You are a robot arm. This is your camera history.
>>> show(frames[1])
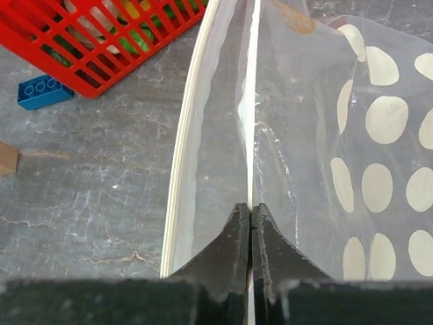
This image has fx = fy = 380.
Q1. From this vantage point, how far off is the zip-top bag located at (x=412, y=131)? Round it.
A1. About 13 inches

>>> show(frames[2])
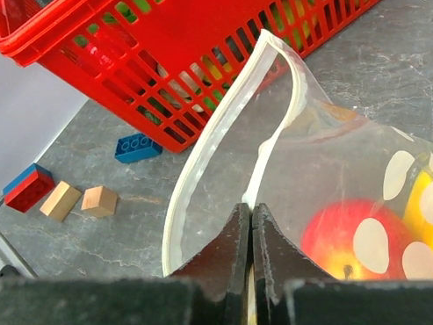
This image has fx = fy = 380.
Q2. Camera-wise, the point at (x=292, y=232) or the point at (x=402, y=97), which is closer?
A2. The point at (x=292, y=232)

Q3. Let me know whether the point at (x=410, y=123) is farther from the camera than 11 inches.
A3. Yes

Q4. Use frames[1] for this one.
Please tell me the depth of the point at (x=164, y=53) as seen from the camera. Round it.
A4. About 19 inches

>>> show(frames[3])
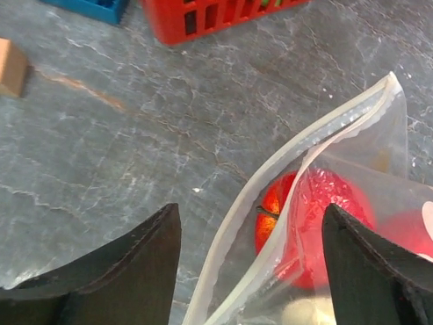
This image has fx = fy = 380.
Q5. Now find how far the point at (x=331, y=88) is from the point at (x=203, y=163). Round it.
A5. About 5 inches

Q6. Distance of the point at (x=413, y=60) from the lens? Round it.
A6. About 12 inches

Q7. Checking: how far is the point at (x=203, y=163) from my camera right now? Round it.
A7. About 11 inches

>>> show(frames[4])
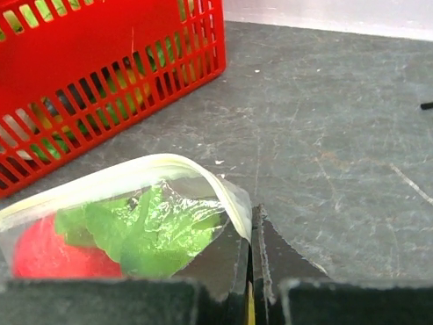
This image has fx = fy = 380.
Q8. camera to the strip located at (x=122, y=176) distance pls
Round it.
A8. About 8 inches

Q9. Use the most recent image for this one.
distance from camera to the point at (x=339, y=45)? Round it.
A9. About 24 inches

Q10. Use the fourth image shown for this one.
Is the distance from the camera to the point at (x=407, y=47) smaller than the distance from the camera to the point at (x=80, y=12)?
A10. No

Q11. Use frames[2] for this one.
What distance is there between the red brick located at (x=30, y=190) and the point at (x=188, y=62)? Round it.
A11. About 13 inches

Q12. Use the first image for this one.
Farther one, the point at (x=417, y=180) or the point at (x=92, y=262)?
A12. The point at (x=92, y=262)

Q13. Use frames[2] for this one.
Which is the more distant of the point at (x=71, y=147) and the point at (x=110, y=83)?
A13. The point at (x=71, y=147)

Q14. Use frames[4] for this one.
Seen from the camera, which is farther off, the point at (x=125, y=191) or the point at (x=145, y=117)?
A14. The point at (x=145, y=117)

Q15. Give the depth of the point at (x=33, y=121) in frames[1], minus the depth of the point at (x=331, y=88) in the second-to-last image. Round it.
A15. 8 inches

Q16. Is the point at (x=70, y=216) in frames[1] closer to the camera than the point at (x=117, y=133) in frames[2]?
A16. Yes

